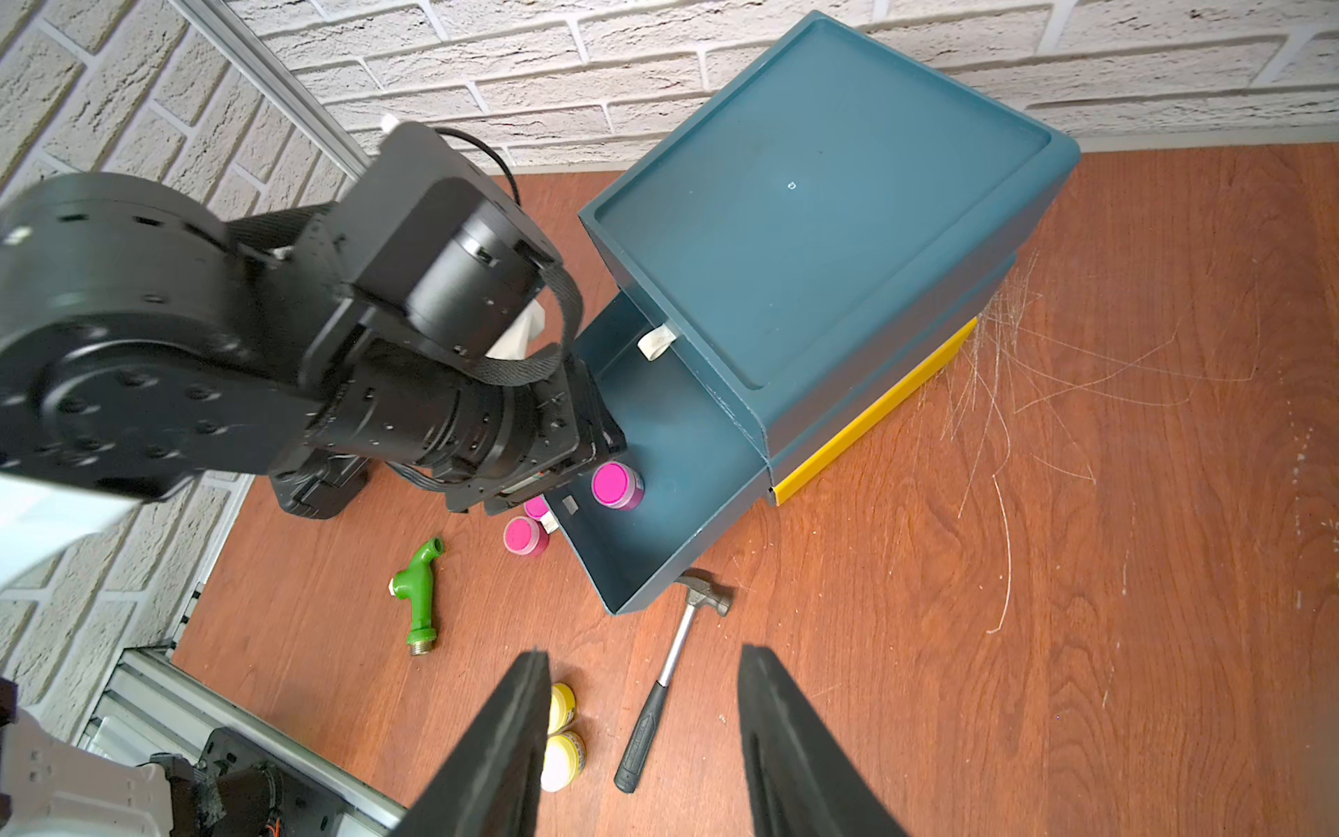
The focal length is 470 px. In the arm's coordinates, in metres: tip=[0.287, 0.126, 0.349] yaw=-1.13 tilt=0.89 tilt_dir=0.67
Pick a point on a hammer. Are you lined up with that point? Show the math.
Hammer: at (704, 594)
Where the gripper would land if lowered vertically: (756, 633)
Offset right in the picture ~ -0.041 m
Offset up in the picture ~ 0.028 m
Picture right, in the arm's axes = (cos(yaw), sin(yaw)) = (cos(-1.13), sin(-1.13)) = (0.427, -0.904)
Picture up, in the arm's axes = (-sin(yaw), cos(yaw)) = (0.904, 0.427)
Move = offset right * picture right + offset up * picture up = -0.041 * (0.427, -0.904) + 0.028 * (0.904, 0.427) = (0.008, 0.049) m
Goal = tip + move = (0.287, 0.126) + (0.008, 0.049) = (0.295, 0.175) m
Length of the move = sqrt(0.008**2 + 0.049**2) = 0.050 m
Lined up (within 0.02 m)? 0.050 >= 0.02, so no
